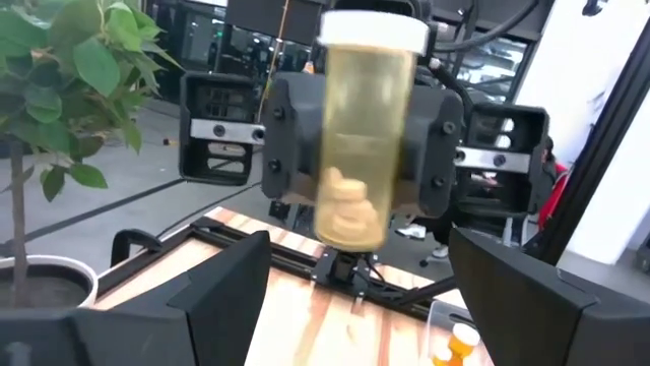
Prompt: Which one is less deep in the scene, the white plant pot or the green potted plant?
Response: green potted plant

